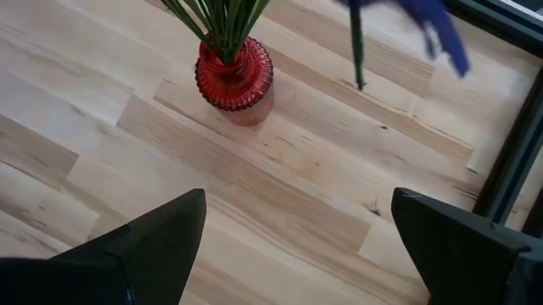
Looking through the camera, the surface at (385,128) is about 0.293 m away.
The depth of the surface at (148,163) is 0.289 m.
Measured from the camera, the surface at (131,154) is 0.289 m away.
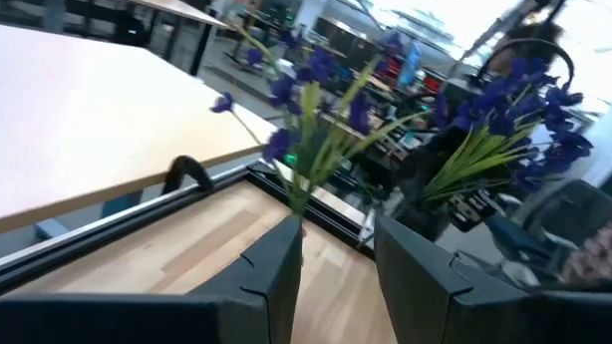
Looking through the camera, the surface at (358,325) is about 0.486 m away.
The depth of the surface at (72,288) is 0.350 m.
Measured from the camera, the surface at (40,148) is 0.527 m away.
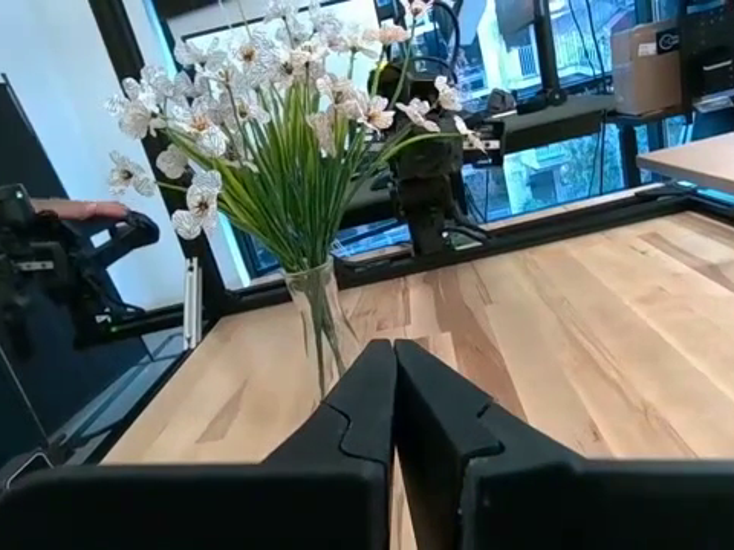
Looking through the camera, the surface at (555,388) is about 0.409 m away.
The depth of the surface at (578,211) is 0.785 m.
Measured from the camera, the surface at (626,445) is 0.332 m away.
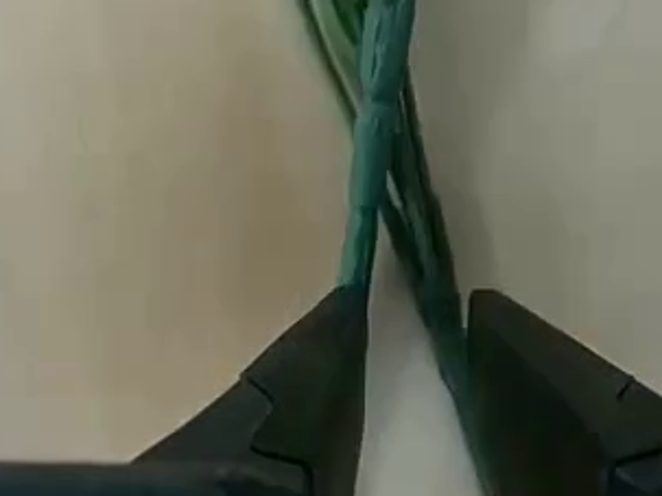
Looking through the camera, the surface at (300,265) is about 0.123 m away.
The depth of the surface at (355,335) is 0.090 m.
Measured from the camera, the surface at (20,311) is 0.120 m away.
